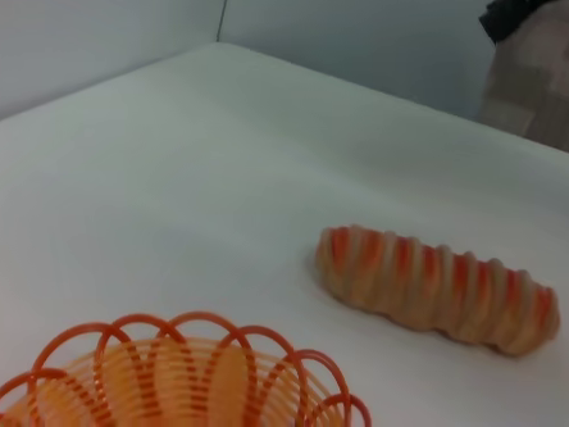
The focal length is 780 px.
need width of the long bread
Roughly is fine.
48 mm
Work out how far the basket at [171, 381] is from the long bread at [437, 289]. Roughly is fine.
177 mm
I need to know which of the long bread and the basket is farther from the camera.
the long bread
